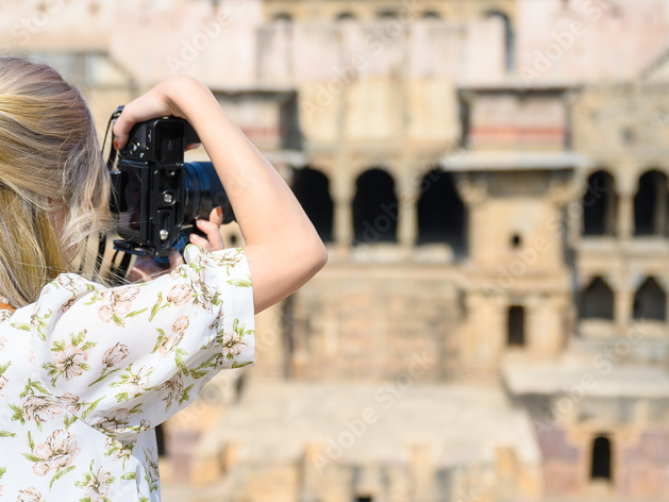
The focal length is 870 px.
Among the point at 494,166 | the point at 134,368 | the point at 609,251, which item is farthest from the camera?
the point at 609,251

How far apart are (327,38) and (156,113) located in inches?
646

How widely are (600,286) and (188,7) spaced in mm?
11979

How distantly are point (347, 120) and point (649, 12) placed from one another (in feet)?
26.3

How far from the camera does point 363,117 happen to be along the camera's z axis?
59.2 ft

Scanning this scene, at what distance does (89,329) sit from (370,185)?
68.7ft

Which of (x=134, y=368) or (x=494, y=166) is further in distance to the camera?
(x=494, y=166)

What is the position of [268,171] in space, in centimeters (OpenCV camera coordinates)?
(-14, -17, 186)

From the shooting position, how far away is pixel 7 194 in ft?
6.26

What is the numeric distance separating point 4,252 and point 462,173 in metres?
14.6

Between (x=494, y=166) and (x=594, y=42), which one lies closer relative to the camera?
(x=494, y=166)

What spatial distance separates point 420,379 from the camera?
16887mm

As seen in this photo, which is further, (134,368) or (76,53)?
(76,53)

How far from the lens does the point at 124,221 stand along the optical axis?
230cm

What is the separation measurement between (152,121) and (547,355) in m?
14.8

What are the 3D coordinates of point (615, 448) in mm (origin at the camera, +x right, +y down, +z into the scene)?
(4696, 3302, 14918)

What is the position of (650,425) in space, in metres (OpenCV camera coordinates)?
(5.20, 2.88, 14.71)

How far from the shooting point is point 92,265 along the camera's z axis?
2467 millimetres

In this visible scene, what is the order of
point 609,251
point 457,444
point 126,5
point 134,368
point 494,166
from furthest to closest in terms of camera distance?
point 126,5, point 609,251, point 494,166, point 457,444, point 134,368

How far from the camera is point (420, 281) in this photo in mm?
17260

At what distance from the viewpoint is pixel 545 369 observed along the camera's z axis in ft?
51.8

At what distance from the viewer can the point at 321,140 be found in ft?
59.1

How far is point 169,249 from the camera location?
222 cm
